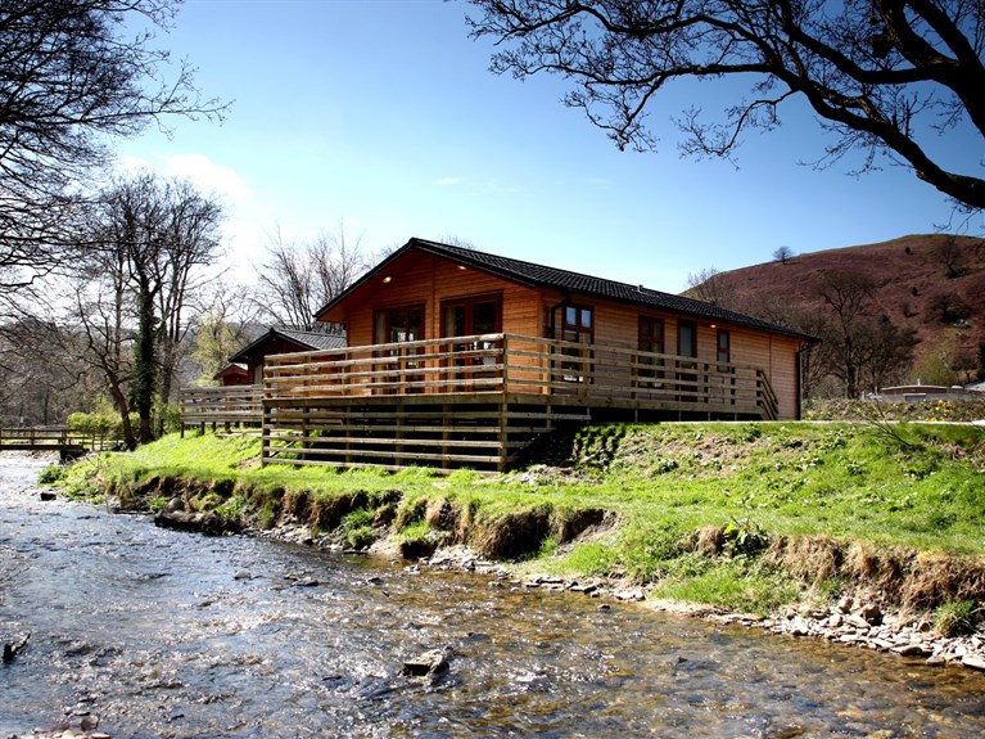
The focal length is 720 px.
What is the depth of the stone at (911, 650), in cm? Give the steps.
Edges: (892, 650), (928, 650)
Actual size ~ 32.3 cm
Size in pixels = 928 - 892 = 36 px
Distance from the camera = focal length * actual size / size in pixels = 720 * 32.3 / 36 = 646.0 cm
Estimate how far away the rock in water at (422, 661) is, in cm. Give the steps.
Edges: (401, 669), (449, 659)
Actual size ~ 41.7 cm
Size in pixels = sqrt((449 - 401)**2 + (669 - 659)**2) = 49 px
Distance from the camera = focal length * actual size / size in pixels = 720 * 41.7 / 49 = 612.7 cm
